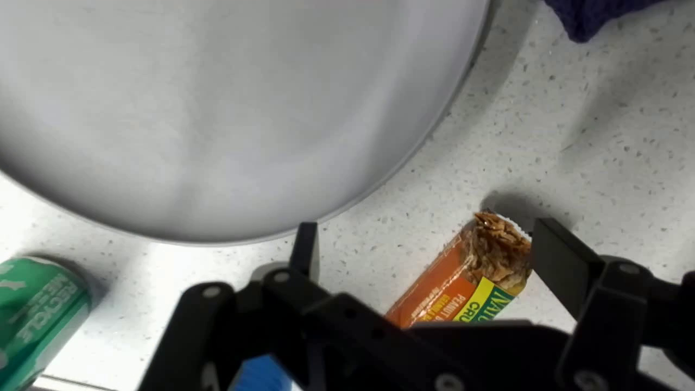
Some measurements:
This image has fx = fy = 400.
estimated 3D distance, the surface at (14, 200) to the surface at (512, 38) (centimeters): 27.5
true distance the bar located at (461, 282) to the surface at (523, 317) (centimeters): 7.5
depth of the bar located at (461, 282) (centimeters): 19.9
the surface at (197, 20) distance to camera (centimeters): 17.9
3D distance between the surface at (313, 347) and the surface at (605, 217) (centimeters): 19.0
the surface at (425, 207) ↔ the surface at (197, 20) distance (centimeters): 14.4
